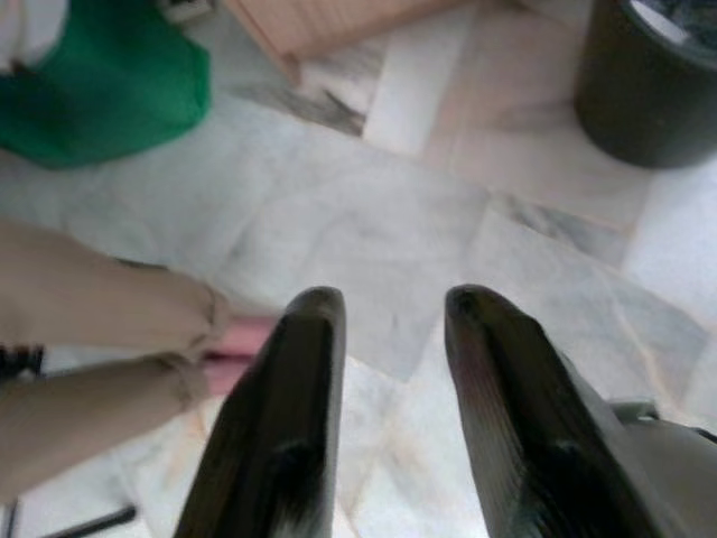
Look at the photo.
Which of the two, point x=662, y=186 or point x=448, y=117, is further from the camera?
Point x=448, y=117.
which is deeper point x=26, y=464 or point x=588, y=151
Point x=588, y=151.
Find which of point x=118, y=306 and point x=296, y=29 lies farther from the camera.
Point x=296, y=29.
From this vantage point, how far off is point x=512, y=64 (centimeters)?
~73.2 cm.
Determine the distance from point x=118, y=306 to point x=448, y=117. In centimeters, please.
~54.8 cm.
